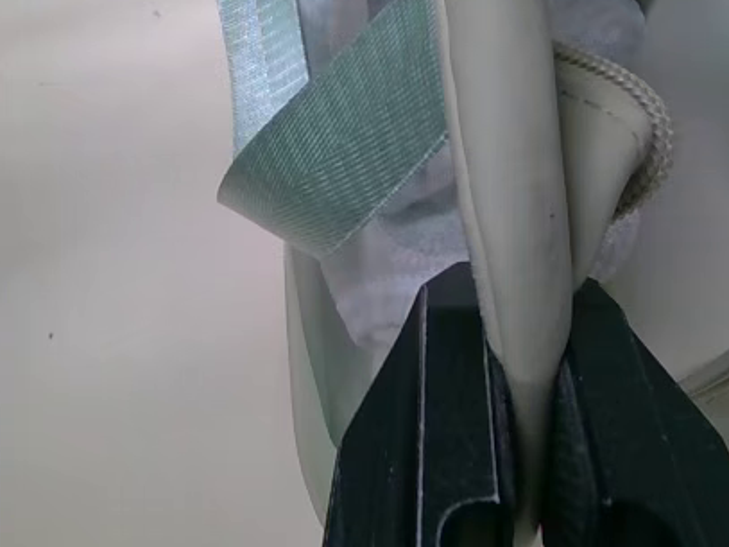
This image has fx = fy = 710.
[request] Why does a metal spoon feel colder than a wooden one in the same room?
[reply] Metal conducts heat away from your hand faster than wood does.
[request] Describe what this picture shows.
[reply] A black gripper is pinching a pale, smooth piece of material with stitched edging, next to a folded greenish woven strap on a light surface.
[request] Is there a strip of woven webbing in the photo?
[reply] Yes, there is.
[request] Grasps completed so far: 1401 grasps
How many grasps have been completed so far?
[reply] 1401 grasps
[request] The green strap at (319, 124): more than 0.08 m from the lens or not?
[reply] yes
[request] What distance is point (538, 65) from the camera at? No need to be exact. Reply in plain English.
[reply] The camera is separated from point (538, 65) by 0.07 m.
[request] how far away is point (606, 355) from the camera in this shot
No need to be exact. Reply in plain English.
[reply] The distance between the lens and point (606, 355) is 0.07 m.
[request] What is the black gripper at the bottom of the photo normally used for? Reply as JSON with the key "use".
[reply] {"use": "grasping and holding objects"}
